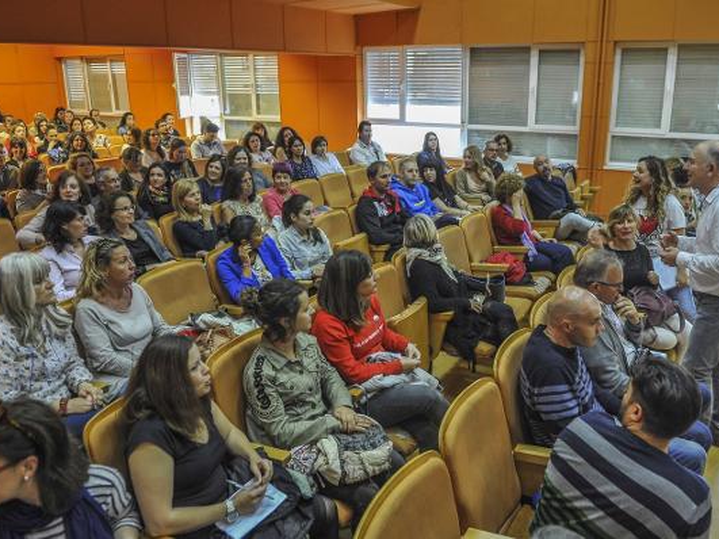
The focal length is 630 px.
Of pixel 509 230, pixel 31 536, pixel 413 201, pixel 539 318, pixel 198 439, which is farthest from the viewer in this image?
pixel 413 201

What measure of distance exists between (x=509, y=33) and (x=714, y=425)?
22.4 ft

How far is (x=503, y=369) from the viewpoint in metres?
2.57

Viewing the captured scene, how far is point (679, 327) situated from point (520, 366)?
5.58 ft

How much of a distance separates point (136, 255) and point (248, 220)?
0.87 metres

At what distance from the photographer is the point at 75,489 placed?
1.75 meters

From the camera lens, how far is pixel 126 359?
2.97 meters

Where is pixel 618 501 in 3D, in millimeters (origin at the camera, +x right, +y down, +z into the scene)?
(709, 637, 1711)

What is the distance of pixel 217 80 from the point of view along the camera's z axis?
1340 cm

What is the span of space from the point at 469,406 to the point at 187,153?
5178mm

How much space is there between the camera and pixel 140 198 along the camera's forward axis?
17.9 ft

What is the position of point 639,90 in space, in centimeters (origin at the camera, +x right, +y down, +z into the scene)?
(375, -240, 833)

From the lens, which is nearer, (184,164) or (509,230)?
(509,230)

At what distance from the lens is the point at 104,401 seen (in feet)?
9.02

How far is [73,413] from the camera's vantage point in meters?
2.61

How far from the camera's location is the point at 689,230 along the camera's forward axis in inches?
233

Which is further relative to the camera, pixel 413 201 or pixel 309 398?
pixel 413 201

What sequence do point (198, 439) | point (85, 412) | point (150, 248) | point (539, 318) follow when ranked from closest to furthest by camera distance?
point (198, 439) < point (85, 412) < point (539, 318) < point (150, 248)

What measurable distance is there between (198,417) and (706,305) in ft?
8.64

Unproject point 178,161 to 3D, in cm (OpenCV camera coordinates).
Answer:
(-181, -108, 639)

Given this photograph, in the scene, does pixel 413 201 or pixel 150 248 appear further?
pixel 413 201

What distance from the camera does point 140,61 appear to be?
13.6m

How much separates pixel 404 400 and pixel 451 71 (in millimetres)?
7902
